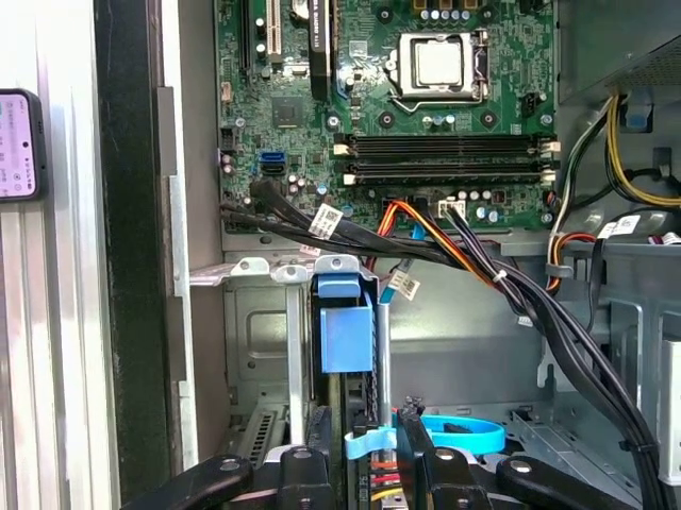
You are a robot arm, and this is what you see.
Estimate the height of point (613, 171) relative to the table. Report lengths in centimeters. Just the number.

4.0

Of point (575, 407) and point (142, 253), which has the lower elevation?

point (575, 407)

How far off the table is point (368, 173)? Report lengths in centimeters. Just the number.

3.1

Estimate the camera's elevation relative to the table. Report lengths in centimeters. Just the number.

32.4

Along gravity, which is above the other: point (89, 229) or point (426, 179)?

point (426, 179)

